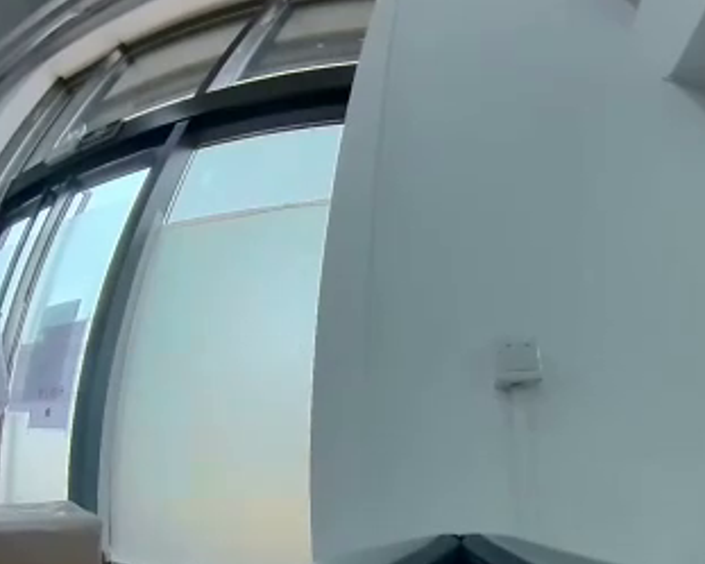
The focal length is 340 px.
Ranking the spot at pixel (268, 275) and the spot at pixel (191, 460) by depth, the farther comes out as the spot at pixel (268, 275).
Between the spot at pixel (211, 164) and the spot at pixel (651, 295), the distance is seventy inches.
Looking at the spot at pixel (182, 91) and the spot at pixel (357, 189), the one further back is the spot at pixel (182, 91).
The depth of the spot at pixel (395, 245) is twenty-nine inches.
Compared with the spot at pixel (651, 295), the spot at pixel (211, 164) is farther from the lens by forty-three inches.
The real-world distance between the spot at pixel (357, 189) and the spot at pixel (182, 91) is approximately seventy-four inches.
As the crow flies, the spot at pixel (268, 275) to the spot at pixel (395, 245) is twenty-three inches.
